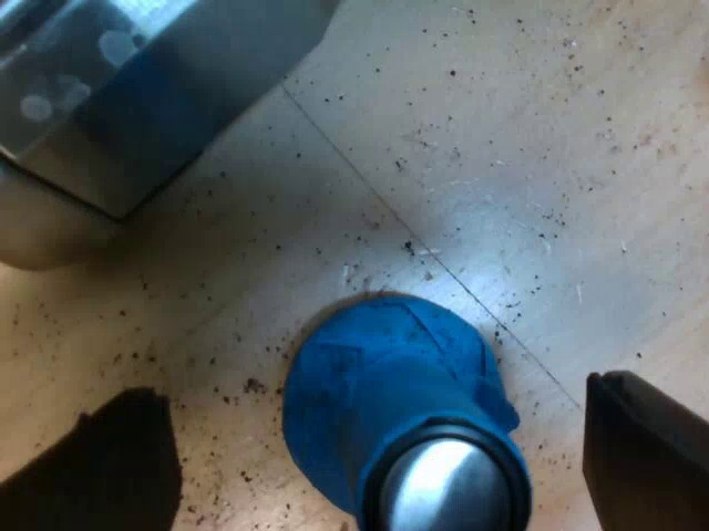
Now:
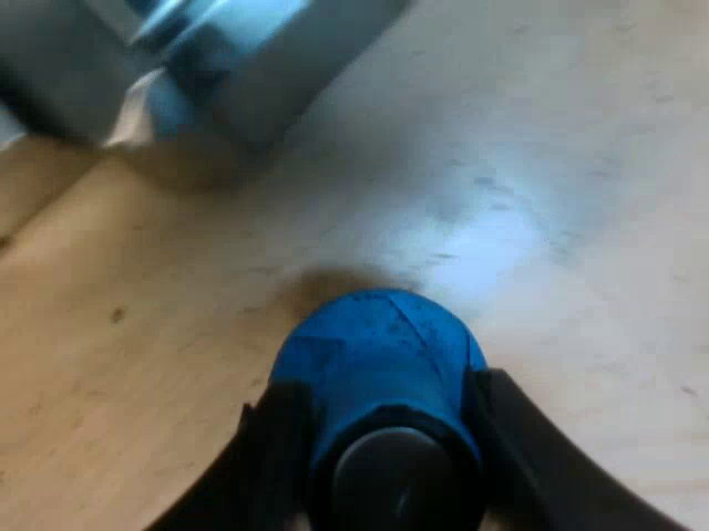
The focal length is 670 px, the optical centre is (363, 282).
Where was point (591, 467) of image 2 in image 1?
on the gripper
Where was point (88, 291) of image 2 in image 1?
out of view
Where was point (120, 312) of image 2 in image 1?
out of view
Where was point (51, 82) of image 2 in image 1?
out of view
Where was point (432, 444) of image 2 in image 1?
moved
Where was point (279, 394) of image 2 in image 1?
on the gripper
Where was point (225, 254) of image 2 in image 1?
[81, 338]
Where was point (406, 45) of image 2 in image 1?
[293, 89]
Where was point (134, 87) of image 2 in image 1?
out of view
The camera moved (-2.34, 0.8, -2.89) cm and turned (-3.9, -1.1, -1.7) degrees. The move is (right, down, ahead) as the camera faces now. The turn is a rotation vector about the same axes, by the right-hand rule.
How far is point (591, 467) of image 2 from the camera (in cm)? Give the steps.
Match in image 1: it moves with the camera, so can't triangulate
Depth by eye ≈ 8.5 cm
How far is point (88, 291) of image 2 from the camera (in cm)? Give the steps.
Match in image 1: out of view, so can't triangulate
Depth by eye ≈ 18.3 cm
